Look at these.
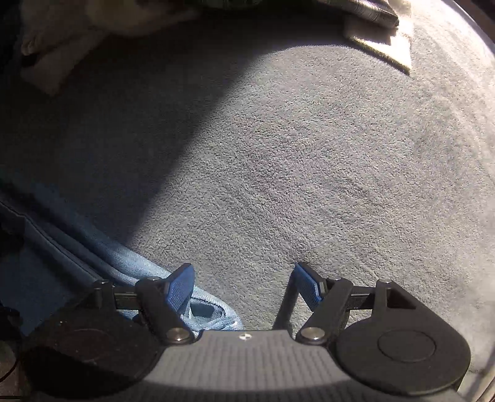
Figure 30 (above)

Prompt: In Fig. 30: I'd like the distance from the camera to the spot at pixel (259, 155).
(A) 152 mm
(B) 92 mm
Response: A

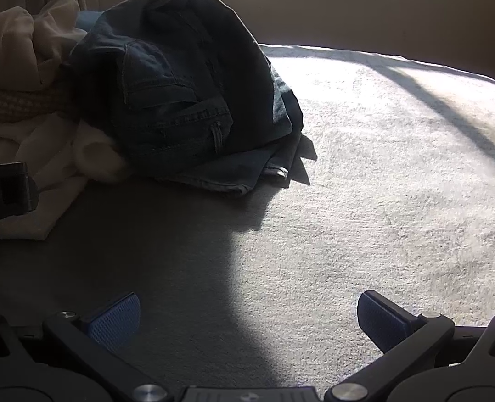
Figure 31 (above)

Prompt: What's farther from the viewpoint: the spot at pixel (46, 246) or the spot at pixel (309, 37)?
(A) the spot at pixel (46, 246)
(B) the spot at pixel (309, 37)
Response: B

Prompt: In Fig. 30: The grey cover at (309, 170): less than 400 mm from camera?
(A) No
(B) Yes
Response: B

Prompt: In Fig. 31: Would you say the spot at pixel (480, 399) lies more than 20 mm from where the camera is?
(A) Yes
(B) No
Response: A

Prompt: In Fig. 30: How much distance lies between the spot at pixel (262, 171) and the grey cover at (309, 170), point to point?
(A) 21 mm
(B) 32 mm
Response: B

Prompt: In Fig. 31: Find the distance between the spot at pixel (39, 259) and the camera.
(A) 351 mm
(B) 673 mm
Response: A

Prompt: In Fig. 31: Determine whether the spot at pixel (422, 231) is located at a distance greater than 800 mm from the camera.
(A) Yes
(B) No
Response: B

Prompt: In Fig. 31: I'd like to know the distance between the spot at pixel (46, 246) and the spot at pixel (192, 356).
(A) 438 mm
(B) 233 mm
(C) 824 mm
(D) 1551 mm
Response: B

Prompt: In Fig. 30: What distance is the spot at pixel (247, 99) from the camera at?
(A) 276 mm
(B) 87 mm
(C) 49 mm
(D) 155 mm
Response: D

